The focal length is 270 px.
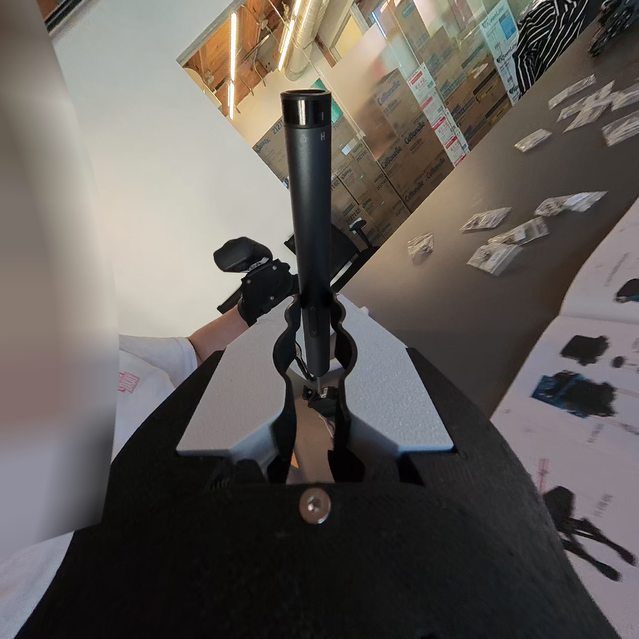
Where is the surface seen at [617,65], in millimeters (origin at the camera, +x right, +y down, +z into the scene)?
(498, -425, 448)

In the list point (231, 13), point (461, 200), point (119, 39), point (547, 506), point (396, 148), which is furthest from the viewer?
point (396, 148)

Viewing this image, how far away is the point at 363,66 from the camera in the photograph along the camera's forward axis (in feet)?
7.935

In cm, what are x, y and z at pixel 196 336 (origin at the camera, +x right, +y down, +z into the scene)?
(-22.0, 3.1, 48.0)

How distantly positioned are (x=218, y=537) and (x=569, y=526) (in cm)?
22.2

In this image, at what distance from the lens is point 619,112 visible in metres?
0.370

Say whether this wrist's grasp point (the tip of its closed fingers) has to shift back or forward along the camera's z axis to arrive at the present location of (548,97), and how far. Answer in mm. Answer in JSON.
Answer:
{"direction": "forward", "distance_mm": 391}

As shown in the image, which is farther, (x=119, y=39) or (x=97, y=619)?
(x=119, y=39)

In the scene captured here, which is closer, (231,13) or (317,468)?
(317,468)

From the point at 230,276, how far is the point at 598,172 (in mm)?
2410

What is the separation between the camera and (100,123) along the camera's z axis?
75.24 inches

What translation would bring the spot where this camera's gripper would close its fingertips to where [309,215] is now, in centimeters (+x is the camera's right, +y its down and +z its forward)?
(-0.2, -2.8, -4.7)

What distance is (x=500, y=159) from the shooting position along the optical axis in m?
0.516

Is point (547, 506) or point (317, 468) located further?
point (317, 468)

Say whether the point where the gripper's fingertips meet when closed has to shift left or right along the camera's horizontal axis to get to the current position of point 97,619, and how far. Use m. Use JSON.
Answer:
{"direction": "left", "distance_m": 0.030}

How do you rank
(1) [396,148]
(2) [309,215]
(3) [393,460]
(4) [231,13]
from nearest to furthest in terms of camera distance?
(3) [393,460]
(2) [309,215]
(4) [231,13]
(1) [396,148]

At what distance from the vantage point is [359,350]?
9.4 centimetres

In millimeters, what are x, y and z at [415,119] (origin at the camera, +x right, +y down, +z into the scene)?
(957, -2002, 2681)

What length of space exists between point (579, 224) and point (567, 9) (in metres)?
2.175

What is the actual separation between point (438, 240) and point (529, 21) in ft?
6.944

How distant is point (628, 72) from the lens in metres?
0.416

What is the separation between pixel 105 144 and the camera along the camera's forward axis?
1.946 m

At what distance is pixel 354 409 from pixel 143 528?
5.0cm

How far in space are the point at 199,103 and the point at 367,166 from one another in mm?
1534

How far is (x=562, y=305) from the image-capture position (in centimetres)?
25.2

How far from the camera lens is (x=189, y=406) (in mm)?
74

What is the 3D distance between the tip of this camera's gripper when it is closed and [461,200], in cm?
50.4
